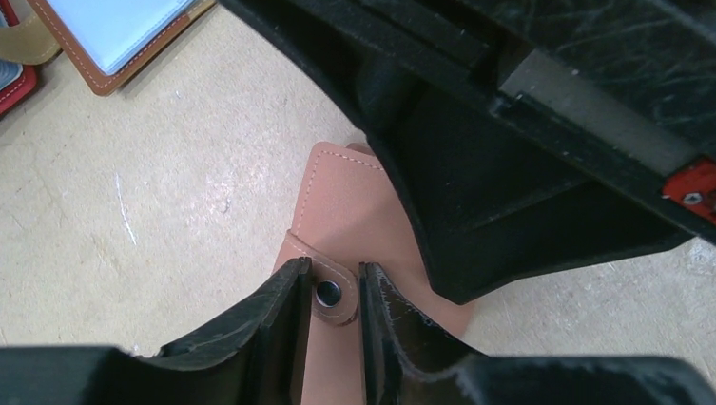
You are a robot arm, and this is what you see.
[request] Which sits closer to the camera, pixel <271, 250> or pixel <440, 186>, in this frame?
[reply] pixel <440, 186>
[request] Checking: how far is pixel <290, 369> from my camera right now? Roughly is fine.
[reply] 11 cm
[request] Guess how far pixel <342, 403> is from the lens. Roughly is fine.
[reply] 16 cm
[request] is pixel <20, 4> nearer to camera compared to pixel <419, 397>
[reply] no
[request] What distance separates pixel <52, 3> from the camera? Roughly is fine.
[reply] 19 cm
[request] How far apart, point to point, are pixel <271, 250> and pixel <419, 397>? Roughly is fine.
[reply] 15 cm
